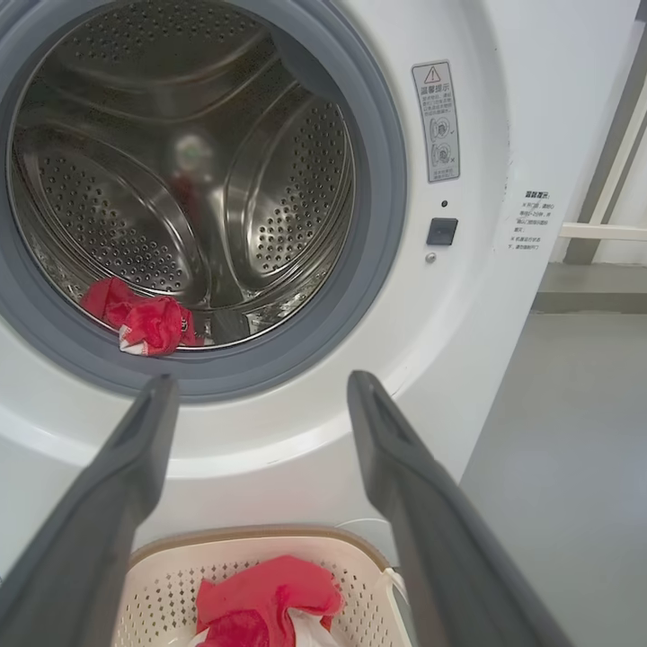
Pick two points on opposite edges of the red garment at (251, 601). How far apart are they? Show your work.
Real size ≈ 15.8 cm
Opposite edges: (196, 601), (341, 601)
Size in pixels = 341 - 196 = 145 px
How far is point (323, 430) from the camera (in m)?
0.453
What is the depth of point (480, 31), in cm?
28.3
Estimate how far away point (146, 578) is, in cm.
48.0
